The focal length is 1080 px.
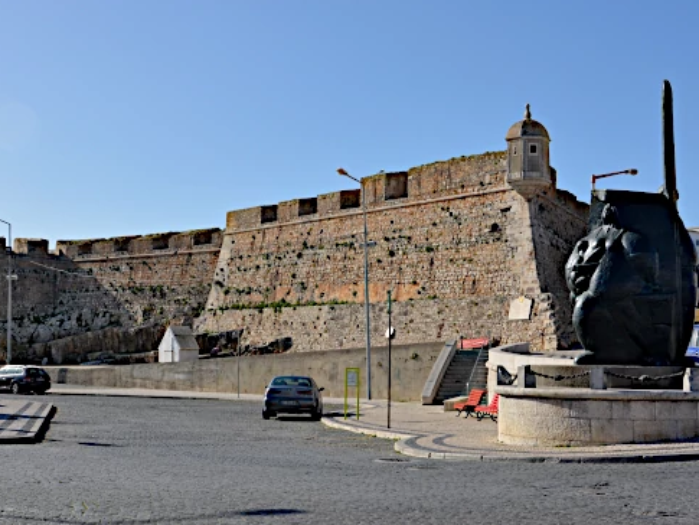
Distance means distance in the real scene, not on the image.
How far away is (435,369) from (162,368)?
1537 centimetres

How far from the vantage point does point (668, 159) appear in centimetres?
1749

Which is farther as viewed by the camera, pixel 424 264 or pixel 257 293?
pixel 257 293

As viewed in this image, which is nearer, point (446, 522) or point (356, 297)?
point (446, 522)

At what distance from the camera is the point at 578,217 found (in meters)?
44.9

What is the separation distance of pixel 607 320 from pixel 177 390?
27869mm

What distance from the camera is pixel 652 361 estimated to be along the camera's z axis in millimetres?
16333

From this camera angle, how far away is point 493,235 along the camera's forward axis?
40.7 m

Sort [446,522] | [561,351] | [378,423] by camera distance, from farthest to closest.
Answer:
[561,351]
[378,423]
[446,522]

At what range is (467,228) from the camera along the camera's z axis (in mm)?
41825

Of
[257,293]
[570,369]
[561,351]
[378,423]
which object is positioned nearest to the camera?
[570,369]

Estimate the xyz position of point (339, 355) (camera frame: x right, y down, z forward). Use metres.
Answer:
(-0.34, 3.10, 36.01)

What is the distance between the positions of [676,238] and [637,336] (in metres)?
1.66

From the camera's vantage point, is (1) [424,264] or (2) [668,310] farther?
(1) [424,264]

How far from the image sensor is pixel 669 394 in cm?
1475

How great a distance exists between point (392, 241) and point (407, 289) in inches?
94.3

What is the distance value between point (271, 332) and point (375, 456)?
110 ft

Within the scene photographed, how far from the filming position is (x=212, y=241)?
5746 cm

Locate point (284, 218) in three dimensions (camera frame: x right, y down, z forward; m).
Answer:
(-3.09, -2.09, 51.44)

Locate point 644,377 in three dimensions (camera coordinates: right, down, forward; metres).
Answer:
(4.20, 1.63, 15.36)

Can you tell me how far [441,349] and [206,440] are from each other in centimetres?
1480

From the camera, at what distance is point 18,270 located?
2437 inches

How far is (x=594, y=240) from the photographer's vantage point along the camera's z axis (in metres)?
17.0
